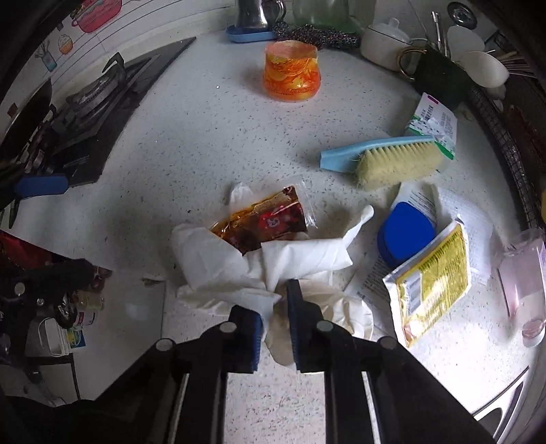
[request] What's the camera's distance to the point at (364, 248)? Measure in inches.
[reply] Estimated at 5.7 in.
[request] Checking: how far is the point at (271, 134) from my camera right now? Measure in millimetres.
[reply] Close to 187 mm.
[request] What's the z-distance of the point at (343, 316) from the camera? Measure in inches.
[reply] 4.0 in.
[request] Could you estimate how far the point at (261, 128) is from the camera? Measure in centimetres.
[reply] The camera is 19.0 cm from the point at (261, 128).
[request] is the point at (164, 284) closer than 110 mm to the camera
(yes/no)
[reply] no
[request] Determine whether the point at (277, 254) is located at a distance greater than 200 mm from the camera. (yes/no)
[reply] no
